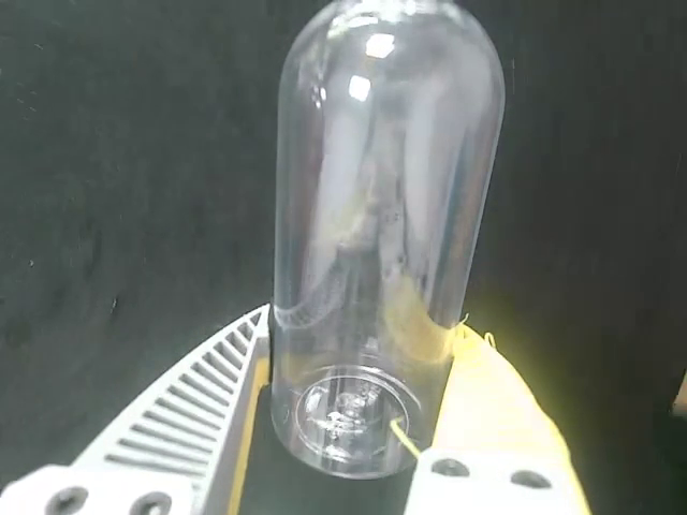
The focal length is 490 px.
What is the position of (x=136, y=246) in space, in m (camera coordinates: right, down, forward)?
(-0.094, -0.003, 0.238)

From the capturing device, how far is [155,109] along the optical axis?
25.9 centimetres

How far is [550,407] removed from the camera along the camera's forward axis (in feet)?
0.670

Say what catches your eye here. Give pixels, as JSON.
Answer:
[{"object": "clear bottle", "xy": [388, 215]}]

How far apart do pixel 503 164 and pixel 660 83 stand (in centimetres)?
9.1

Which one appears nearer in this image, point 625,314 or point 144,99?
point 625,314

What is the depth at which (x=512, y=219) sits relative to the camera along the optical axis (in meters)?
0.229

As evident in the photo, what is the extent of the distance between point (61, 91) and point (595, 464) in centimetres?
31.4

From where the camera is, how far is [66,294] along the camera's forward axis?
23.3 centimetres

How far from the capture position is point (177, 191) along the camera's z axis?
245 millimetres

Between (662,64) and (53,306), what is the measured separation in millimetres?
322

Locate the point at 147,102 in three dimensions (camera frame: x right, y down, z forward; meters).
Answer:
(-0.097, -0.080, 0.261)

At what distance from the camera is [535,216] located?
22.9 cm

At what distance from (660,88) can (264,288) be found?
8.60 inches

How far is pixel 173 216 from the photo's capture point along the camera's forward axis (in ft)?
0.791

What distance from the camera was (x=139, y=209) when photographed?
24.3 centimetres

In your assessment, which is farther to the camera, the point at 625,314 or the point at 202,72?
the point at 202,72
